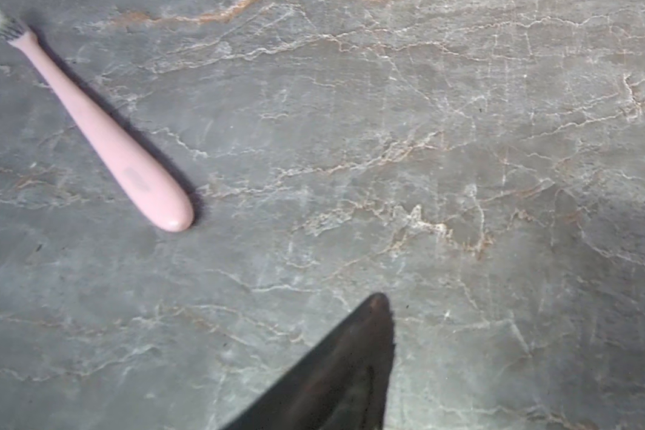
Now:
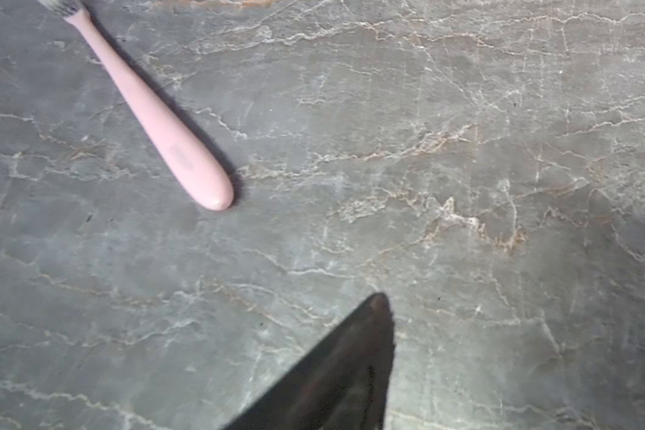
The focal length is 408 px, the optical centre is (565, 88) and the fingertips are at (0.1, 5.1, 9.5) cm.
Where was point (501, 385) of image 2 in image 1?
[471, 388]
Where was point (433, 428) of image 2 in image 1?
out of view
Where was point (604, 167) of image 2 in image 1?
[569, 167]
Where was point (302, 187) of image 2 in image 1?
[265, 203]
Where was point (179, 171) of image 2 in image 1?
[135, 194]
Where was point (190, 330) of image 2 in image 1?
[150, 356]
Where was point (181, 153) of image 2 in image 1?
[137, 175]
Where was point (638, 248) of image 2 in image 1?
[603, 245]
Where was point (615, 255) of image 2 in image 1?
[581, 252]
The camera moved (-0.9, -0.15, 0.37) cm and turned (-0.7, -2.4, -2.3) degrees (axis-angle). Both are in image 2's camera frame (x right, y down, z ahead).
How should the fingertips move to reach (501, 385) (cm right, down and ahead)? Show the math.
Same point in image 1: (471, 388)
Lens distortion: small
Without the rotation = (471, 388) rotated by (0.7, 2.4, 2.3) degrees = (478, 374)
Shift in x = 478 - 501 = -23 px
Pixels from centre = 478 - 565 = -87 px
Depth = (focal length × move right - pixels from centre × move ahead) / shift = (408 × (-0.9) - (-87) × 0.37) / (-23) = (-367.2 - (-32.19)) / (-23) = -335.01 / (-23) = 14.6 cm
Right of the camera ≈ -2.3 cm
Down from the camera ≈ 9.9 cm
From the fingertips = (right, down, depth) - fingertips = (-2.3, 9.9, 14.6) - (0.1, 5.1, 9.5) = (-2.4, 4.8, 5.1) cm
If I closed now, would that point be between the fingertips? no
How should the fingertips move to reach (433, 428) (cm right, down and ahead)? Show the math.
Same point in image 1: out of view, so can't triangulate
Estimated depth ≈ 14.9 cm
Right of the camera ≈ -4.9 cm
Down from the camera ≈ 11.6 cm
From the fingertips = (right, down, depth) - fingertips = (-4.9, 11.6, 14.9) - (0.1, 5.1, 9.5) = (-5.0, 6.5, 5.4) cm
If I closed now, would that point be between the fingertips? no
